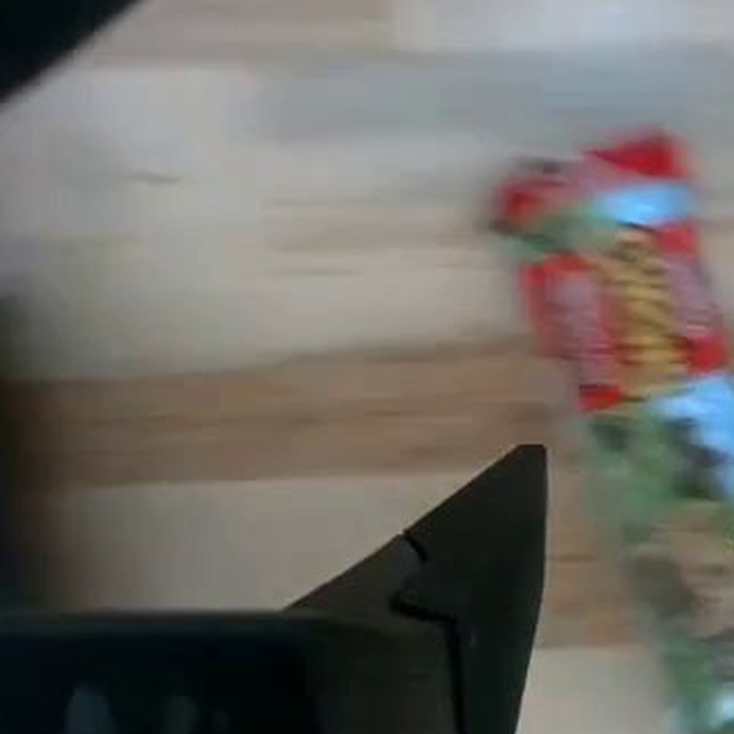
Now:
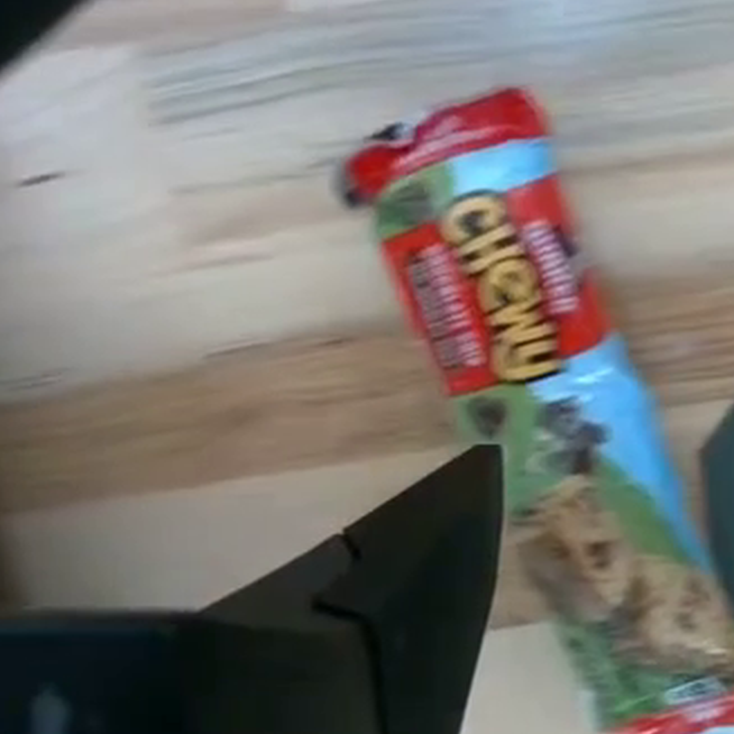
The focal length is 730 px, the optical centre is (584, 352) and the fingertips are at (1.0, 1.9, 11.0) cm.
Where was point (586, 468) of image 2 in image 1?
[699, 491]
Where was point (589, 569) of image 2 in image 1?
[700, 588]
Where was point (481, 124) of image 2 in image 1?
[627, 167]
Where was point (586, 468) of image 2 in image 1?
[699, 491]
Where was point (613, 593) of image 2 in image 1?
[723, 613]
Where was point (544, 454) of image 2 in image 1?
[662, 474]
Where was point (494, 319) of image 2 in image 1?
[632, 344]
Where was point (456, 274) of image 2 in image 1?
[601, 298]
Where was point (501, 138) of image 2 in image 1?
[651, 180]
